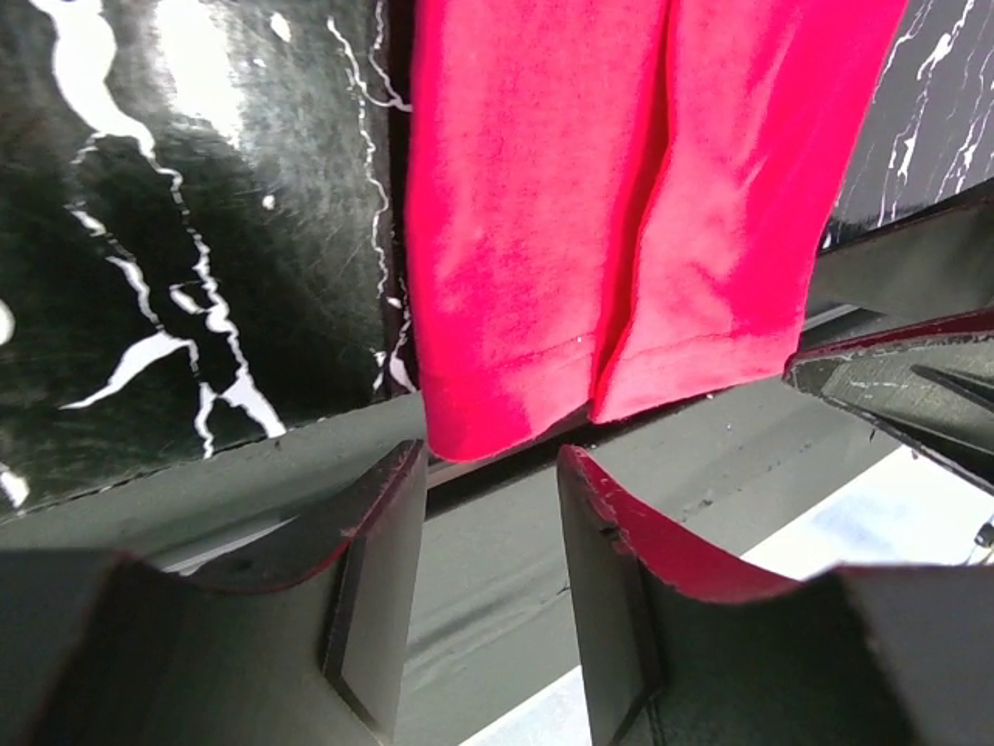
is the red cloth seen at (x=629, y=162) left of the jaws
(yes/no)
No.
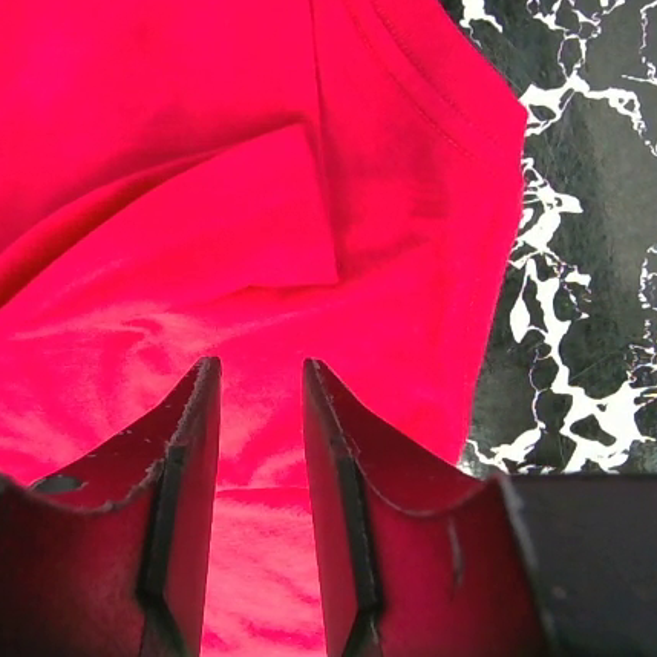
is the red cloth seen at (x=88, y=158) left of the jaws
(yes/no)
Yes.
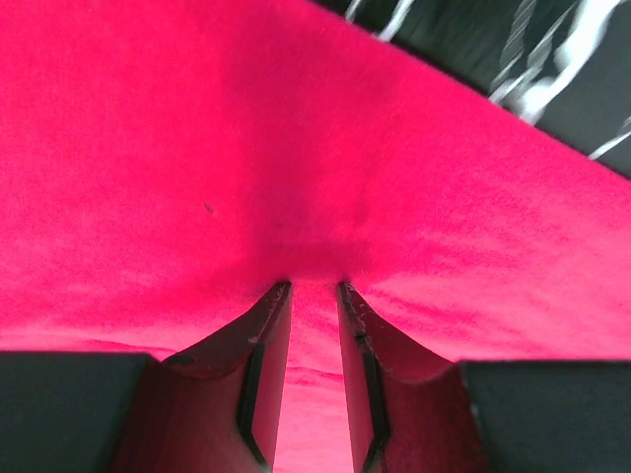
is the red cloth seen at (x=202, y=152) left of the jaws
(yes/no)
Yes.
